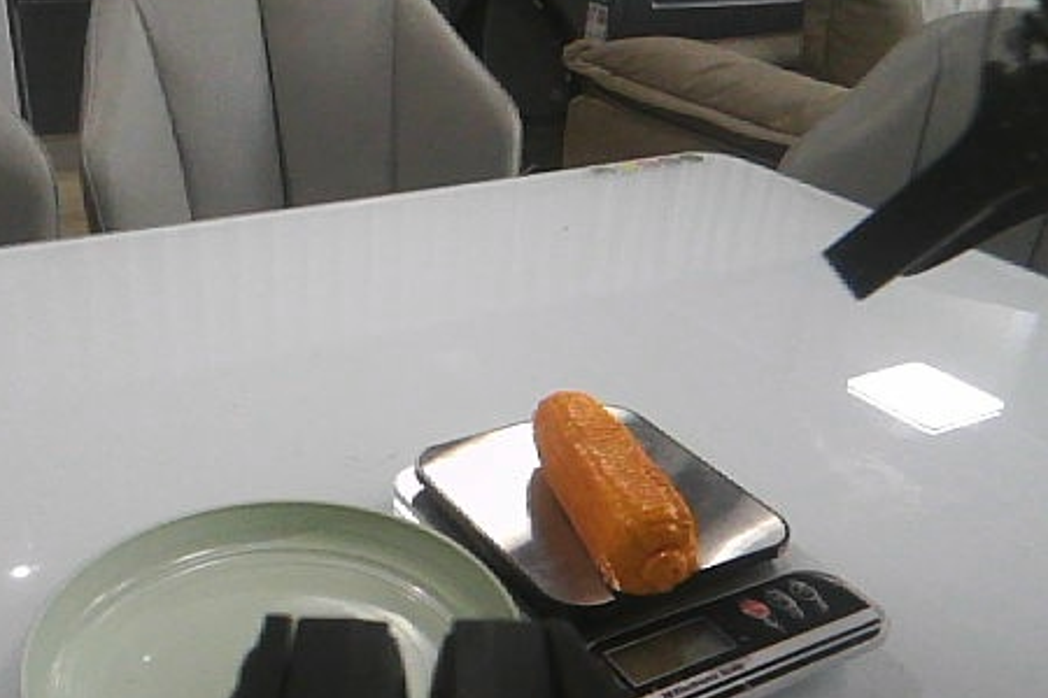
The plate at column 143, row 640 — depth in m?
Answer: 0.478
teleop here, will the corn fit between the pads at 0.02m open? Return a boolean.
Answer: false
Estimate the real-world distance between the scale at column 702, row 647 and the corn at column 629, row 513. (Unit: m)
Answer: 0.065
